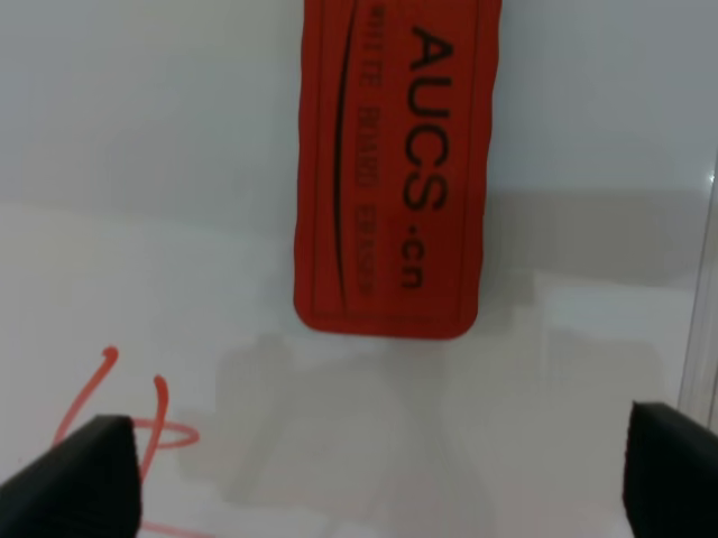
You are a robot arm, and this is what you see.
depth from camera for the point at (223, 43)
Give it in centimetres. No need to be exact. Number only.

23

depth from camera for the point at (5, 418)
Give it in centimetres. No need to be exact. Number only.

25

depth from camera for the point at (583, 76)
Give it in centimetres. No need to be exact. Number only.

23

